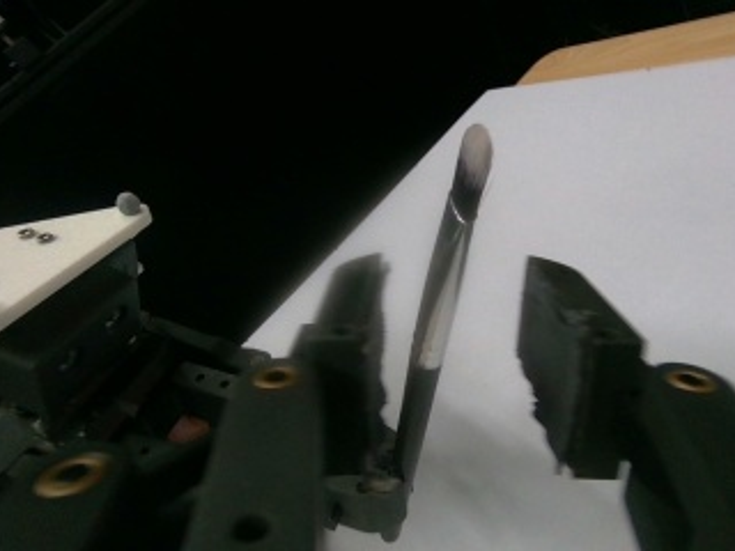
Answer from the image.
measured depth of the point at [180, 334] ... 19.5 centimeters
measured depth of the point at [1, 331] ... 14.7 centimeters
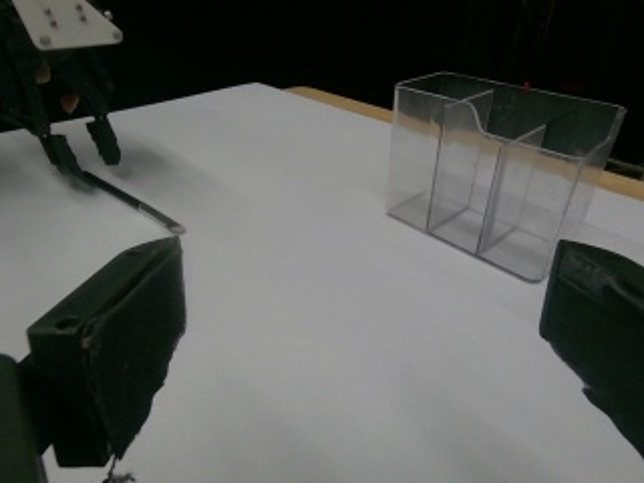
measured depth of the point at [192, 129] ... 52.1 centimeters
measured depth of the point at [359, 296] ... 26.9 centimeters
